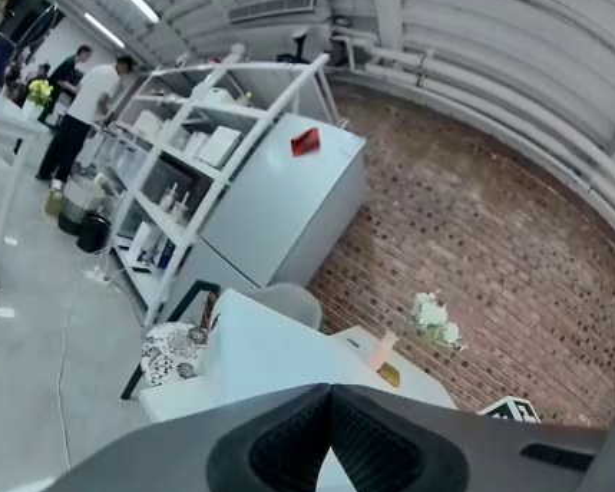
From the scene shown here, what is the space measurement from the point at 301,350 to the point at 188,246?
1.105 metres

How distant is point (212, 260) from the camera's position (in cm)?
108.9

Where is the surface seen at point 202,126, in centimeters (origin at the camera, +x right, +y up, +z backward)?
(-91.2, 104.8, -172.9)

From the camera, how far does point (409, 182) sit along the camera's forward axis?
1.465 metres

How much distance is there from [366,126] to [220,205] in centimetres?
134.9

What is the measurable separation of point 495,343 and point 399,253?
89.0 centimetres

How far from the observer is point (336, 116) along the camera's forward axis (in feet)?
5.170

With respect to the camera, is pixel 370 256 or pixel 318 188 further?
pixel 370 256

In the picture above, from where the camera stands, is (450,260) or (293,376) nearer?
(293,376)

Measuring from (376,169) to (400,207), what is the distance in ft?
1.171

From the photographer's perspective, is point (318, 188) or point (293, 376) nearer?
point (293, 376)

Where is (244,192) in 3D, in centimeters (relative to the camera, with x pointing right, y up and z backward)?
(-32.8, 27.9, -111.8)

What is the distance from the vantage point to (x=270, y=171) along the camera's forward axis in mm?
1095

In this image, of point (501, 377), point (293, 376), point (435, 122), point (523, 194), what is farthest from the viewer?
point (435, 122)

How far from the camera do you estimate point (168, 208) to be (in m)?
1.437

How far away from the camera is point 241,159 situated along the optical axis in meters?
1.155

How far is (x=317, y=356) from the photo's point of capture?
33.3cm

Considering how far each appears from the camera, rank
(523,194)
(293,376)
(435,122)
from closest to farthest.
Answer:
(293,376) < (523,194) < (435,122)

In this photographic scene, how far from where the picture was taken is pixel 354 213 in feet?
4.711

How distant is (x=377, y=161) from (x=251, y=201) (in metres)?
1.045

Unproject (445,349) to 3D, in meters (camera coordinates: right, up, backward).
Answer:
(0.870, -0.640, -1.109)

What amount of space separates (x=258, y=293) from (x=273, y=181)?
1.801 feet

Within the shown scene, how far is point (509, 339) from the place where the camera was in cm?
96.7
